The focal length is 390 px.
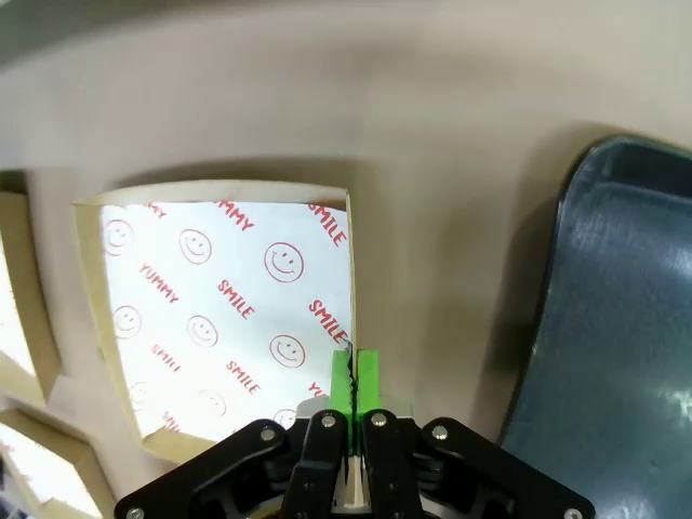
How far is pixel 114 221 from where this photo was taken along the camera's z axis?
0.529ft

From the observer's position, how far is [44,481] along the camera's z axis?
267 millimetres

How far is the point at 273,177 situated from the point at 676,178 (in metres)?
0.174

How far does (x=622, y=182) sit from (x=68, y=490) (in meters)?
0.477

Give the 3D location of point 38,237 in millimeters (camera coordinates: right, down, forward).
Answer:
(-183, -18, 177)

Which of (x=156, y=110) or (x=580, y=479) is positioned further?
(x=580, y=479)

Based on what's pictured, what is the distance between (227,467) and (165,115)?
0.463 feet

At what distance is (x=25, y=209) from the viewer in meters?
0.171

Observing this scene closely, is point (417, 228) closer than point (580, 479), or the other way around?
point (417, 228)

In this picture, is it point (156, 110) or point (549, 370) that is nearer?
point (156, 110)

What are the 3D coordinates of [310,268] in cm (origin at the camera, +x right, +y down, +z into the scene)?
(-1.6, 0.0, 15.2)

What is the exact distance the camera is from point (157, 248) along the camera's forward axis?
0.162 m

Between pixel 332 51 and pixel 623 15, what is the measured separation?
0.418ft

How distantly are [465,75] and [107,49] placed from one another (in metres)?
0.161

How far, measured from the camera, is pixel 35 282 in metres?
0.186

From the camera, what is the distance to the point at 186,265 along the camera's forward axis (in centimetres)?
16.2

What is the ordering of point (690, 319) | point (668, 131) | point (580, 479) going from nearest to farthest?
point (668, 131) → point (690, 319) → point (580, 479)

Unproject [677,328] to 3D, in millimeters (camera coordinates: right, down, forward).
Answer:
(171, 31, 154)

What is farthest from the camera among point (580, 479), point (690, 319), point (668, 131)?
point (580, 479)

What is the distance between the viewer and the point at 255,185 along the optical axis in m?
0.143

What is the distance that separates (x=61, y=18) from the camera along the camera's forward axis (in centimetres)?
13.3

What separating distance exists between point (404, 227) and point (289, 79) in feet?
0.248

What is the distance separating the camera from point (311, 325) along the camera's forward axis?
0.160 meters
